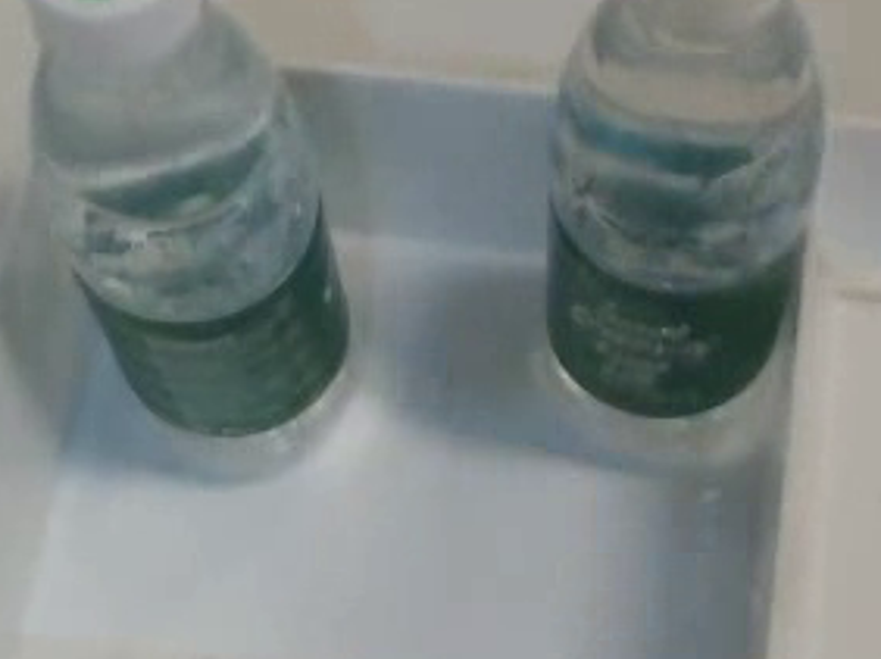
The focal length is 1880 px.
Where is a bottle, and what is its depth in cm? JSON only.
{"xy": [173, 170], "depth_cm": 38.6}
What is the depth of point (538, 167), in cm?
50.8
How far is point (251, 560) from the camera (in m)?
0.51
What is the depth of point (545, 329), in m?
0.49
